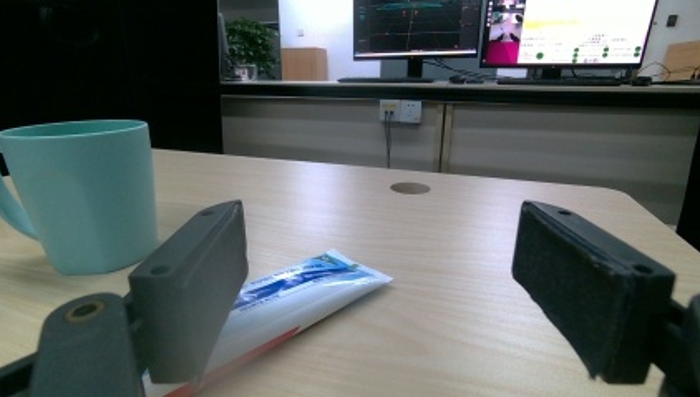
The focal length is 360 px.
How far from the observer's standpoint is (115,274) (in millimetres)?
253

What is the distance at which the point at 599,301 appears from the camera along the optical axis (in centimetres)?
6.8

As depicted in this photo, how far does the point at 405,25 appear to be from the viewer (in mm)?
1675

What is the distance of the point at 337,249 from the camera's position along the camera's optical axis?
0.966 feet

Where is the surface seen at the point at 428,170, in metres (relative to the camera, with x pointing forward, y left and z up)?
(1.502, -0.328, 0.118)

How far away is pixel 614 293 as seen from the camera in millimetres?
64

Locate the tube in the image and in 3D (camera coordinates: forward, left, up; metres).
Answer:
(304, 293), at (0.199, 0.025, -0.052)

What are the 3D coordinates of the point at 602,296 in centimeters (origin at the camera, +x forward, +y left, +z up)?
(6.6, -4.7, -1.8)

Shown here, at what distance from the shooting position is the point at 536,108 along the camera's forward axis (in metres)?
1.310

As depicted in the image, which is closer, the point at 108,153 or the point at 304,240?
the point at 108,153

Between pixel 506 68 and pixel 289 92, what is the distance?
950mm

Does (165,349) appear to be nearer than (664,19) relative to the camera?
Yes

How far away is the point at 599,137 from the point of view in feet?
4.183

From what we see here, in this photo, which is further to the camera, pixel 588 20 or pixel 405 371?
pixel 588 20

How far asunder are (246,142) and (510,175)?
117.4 cm

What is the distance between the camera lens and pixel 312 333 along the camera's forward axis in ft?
0.651

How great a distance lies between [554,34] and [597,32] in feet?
0.482

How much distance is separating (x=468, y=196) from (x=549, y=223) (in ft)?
1.144
